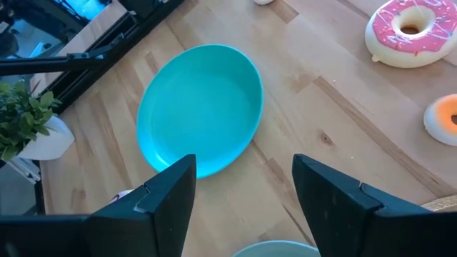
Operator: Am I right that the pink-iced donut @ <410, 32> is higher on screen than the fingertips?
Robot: Yes.
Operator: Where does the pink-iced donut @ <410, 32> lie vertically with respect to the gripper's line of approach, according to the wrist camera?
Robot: Up 64 mm.
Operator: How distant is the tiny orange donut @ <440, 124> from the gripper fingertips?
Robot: Approx. 211 mm.
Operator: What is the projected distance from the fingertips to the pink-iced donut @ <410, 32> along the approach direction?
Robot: Approx. 175 mm.
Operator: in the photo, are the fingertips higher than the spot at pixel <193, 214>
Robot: Yes.
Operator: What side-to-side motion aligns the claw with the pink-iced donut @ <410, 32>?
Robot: Right 187 mm.
